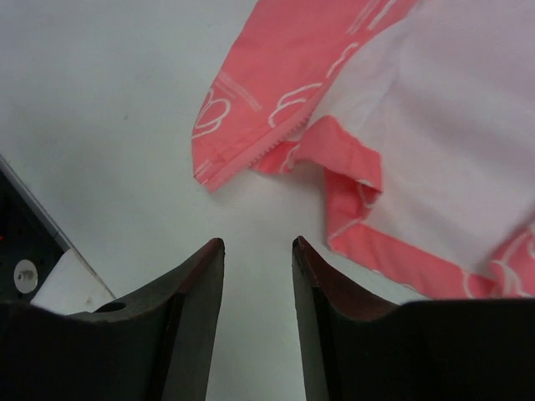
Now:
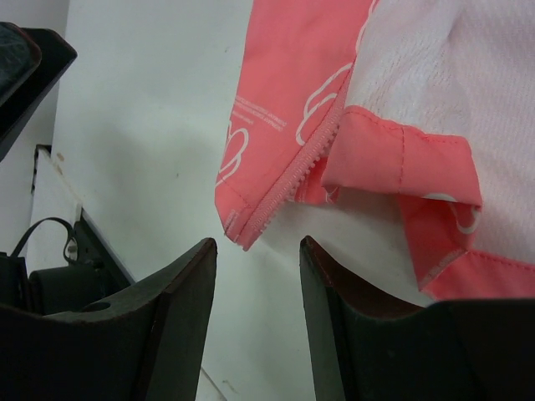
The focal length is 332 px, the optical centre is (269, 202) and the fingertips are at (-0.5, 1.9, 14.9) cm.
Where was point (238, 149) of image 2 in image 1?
[219, 114]
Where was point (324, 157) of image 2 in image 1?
[286, 140]
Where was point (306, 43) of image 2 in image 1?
[290, 55]
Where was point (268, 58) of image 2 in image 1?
[257, 53]
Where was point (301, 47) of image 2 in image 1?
[286, 56]
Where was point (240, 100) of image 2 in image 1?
[225, 76]
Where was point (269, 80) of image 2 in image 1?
[253, 70]
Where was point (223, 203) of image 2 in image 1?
[199, 152]
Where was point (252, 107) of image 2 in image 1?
[236, 85]
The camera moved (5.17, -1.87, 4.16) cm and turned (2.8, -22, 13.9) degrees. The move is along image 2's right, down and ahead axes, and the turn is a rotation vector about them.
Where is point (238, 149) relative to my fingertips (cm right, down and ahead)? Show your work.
In image 1: (219, 114)
Lens distortion: small
Corrected for the turn = (219, 114) rotated by (-2.8, 22, -13.9) degrees = (329, 130)
Shift in x = 329 − 238 = 91 px
Pixels from centre = 329 − 269 = 60 px
Depth = (focal length × move right − pixels from centre × move ahead) ÷ shift = (332 × 5.17 − 60 × 4.16) ÷ 91 = (1716.44 − 249.6) ÷ 91 = 1466.84 ÷ 91 = 16.1 cm
Right of the camera = (x − centre x) × depth ÷ focal length = (238 − 269) × 16.1 ÷ 332 = -1.5 cm
Down from the camera = (y − centre y) × depth ÷ focal length = (149 − 202) × 16.1 ÷ 332 = -2.6 cm
Offset = (right, down, depth) − fingertips = (-1.5, -2.6, 16.1) − (-0.5, 1.9, 14.9) = (-1.0, -4.5, 1.2) cm
Is that point where the fingertips would close? no
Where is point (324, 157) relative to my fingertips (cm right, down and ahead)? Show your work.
In image 1: (286, 140)
Lens distortion: small
Corrected for the turn = (286, 140) rotated by (-2.8, 22, -13.9) degrees = (406, 133)
Shift in x = 406 − 324 = 82 px
Pixels from centre = 406 − 269 = 137 px
Depth = (focal length × move right − pixels from centre × move ahead) ÷ shift = (332 × 5.17 − 137 × 4.16) ÷ 82 = (1716.44 − 569.92) ÷ 82 = 1146.52 ÷ 82 = 14.0 cm
Right of the camera = (x − centre x) × depth ÷ focal length = (324 − 269) × 14.0 ÷ 332 = 2.3 cm
Down from the camera = (y − centre y) × depth ÷ focal length = (157 − 202) × 14.0 ÷ 332 = -1.9 cm
Offset = (right, down, depth) − fingertips = (2.3, -1.9, 14.0) − (-0.5, 1.9, 14.9) = (2.8, -3.8, -0.9) cm
Is that point where the fingertips would close? no
